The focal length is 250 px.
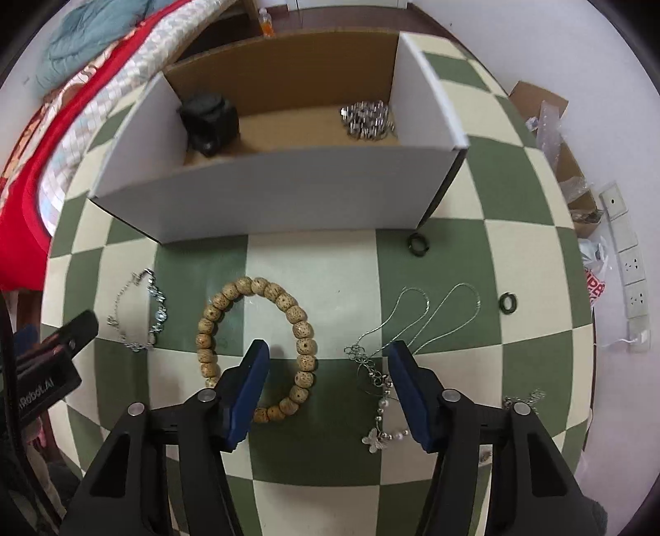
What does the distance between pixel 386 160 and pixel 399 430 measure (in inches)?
5.25

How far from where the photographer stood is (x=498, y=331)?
12.7 centimetres

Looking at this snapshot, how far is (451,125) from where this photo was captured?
0.076 m

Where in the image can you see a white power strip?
[631,264]

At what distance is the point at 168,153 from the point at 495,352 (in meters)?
0.262

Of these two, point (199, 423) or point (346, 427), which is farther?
point (346, 427)

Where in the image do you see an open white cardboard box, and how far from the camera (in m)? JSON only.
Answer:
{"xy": [288, 193], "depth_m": 0.109}

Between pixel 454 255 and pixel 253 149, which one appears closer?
pixel 454 255

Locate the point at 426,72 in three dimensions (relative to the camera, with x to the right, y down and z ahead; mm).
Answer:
(49, -103, 87)

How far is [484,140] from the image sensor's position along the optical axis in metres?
0.158

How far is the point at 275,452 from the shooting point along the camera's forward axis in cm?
12.0

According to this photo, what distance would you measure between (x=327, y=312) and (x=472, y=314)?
0.084 meters

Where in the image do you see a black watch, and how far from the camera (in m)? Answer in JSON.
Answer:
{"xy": [210, 117], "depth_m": 0.118}

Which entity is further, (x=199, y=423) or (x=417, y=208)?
(x=417, y=208)

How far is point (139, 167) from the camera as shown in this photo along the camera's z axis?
0.393 ft

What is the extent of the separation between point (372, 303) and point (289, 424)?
0.270ft

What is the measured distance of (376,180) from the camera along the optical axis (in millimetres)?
98

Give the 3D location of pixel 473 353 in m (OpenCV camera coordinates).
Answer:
(0.084, 0.043, 0.125)

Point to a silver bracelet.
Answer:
(156, 313)

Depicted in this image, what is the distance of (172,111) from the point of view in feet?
0.447

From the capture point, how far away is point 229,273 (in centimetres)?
14.6

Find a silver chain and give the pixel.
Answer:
[366, 120]

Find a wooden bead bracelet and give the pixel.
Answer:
[297,325]
